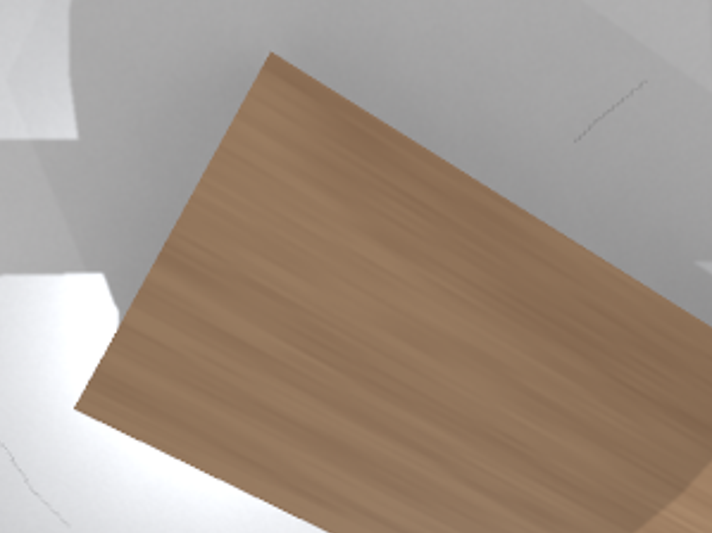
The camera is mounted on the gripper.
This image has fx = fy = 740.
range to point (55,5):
3 inches.
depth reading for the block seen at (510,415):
3 inches.
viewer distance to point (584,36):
4 inches.
